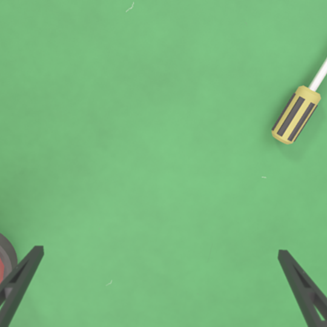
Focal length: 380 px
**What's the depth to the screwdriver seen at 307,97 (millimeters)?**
I'd say 365mm.

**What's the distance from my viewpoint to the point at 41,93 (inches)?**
It's roughly 15.7in from the lens.

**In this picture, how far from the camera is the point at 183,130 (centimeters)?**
Around 40.7cm.

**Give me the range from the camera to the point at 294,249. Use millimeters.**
Roughly 452mm from the viewpoint.

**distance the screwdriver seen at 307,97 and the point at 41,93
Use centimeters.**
Around 26.7cm, point to point.

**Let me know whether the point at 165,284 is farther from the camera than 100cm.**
No.

